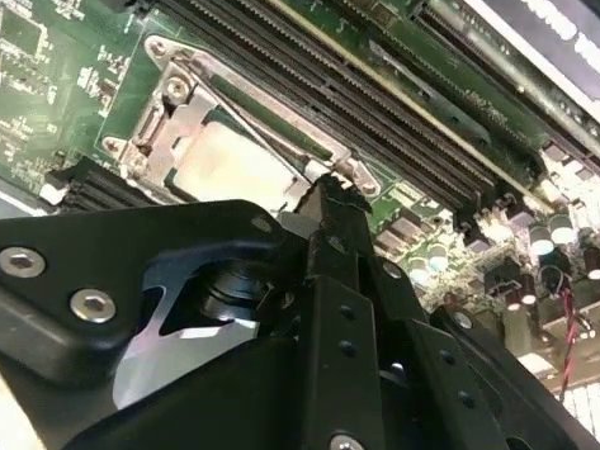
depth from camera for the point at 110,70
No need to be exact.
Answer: 19 cm
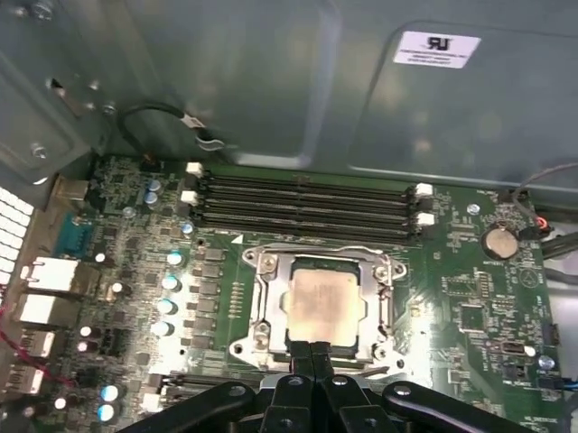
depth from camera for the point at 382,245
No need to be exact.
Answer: 23 cm
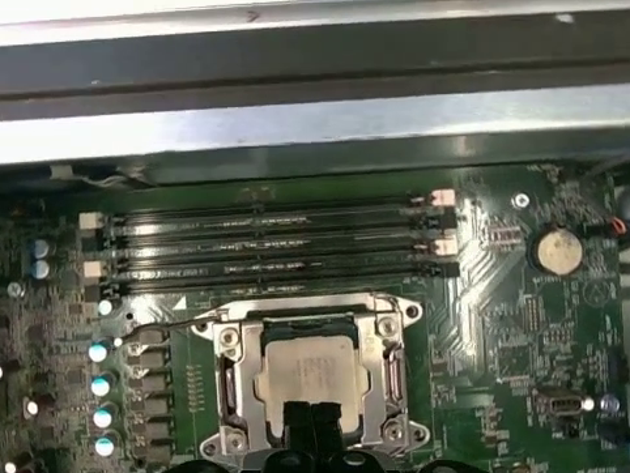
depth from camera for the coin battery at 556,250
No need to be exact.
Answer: 23 cm
